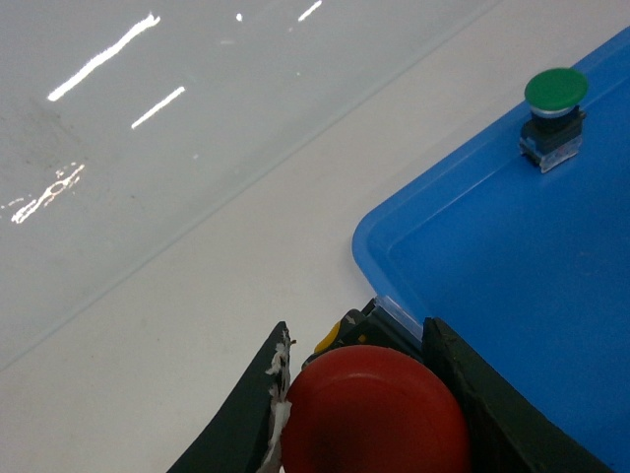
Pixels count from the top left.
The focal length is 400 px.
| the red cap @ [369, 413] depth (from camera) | 7.4 cm |
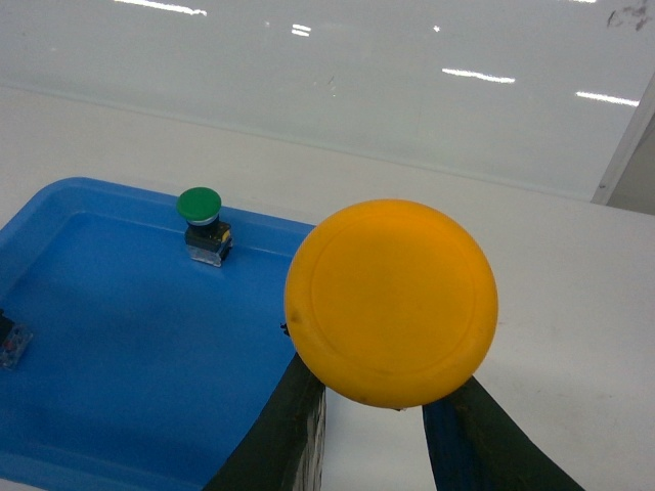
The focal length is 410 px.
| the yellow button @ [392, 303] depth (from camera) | 6.9 cm |
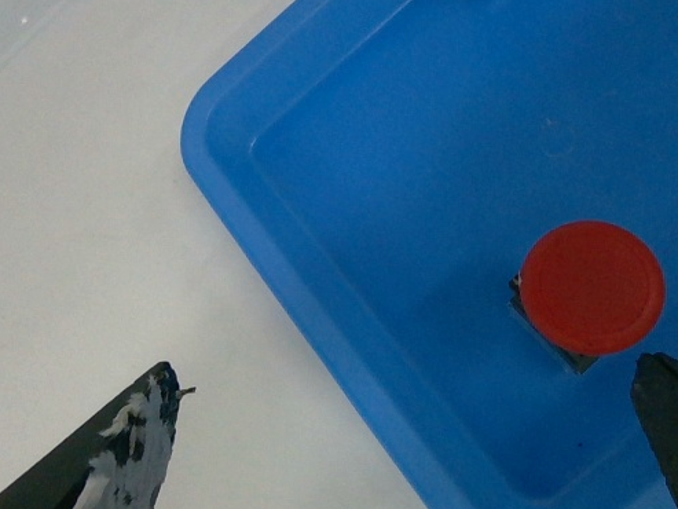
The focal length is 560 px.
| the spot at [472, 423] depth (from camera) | 21.8 cm |
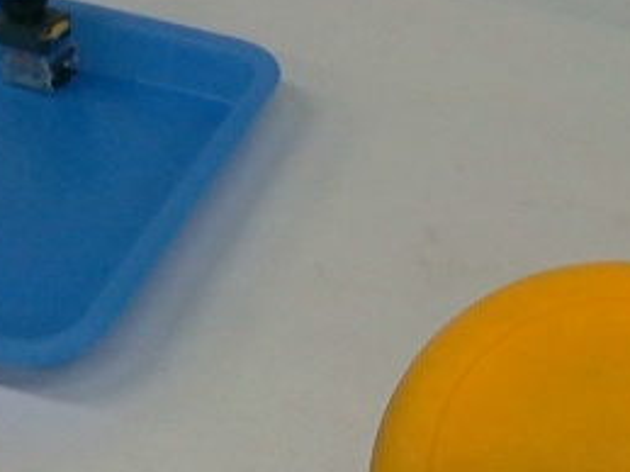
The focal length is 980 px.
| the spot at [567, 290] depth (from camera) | 7.6 cm |
